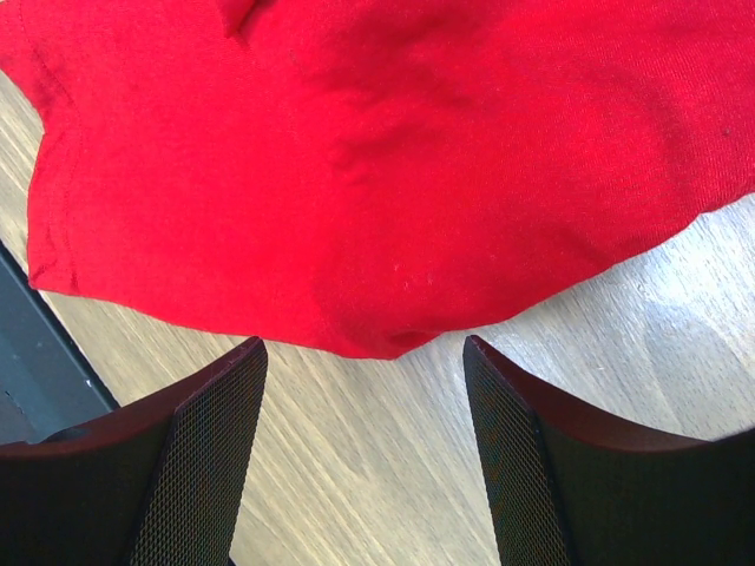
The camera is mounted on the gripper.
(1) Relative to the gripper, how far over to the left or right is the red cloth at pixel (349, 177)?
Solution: 0.5 cm left.
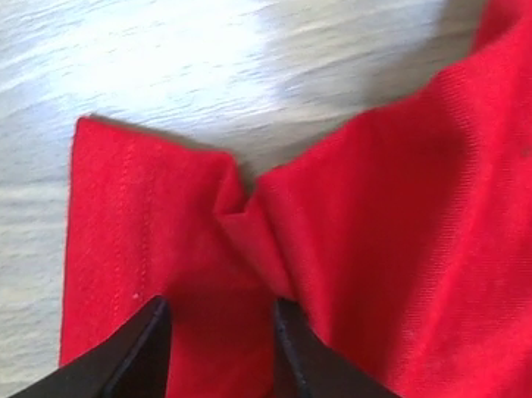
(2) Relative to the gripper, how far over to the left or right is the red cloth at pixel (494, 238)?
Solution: 6.8 cm right.
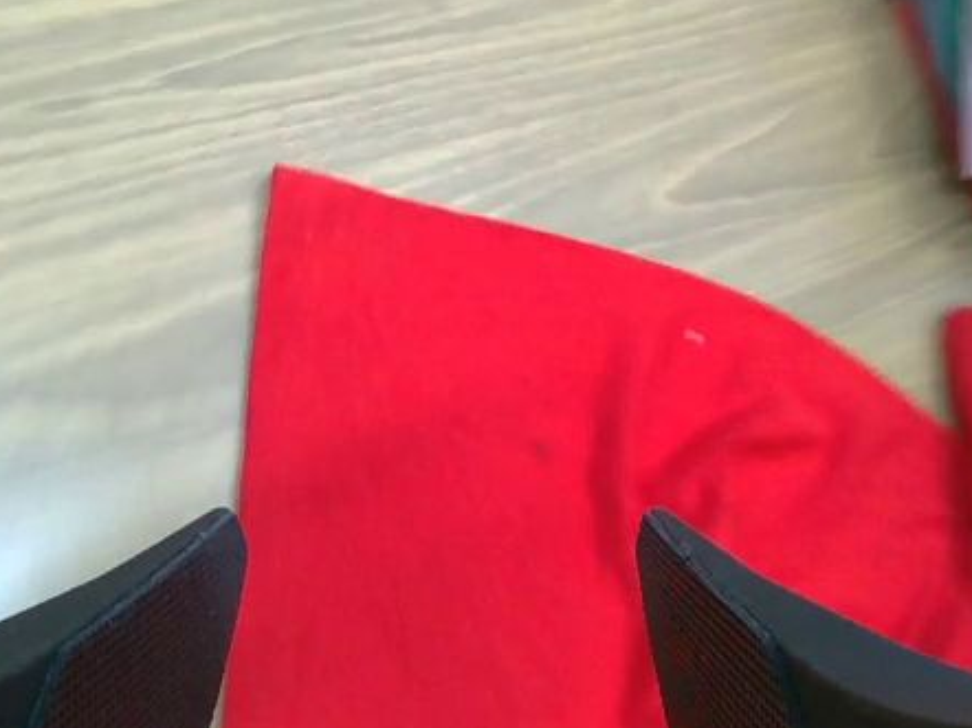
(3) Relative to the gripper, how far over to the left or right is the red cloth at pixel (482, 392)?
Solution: 1.1 cm right.
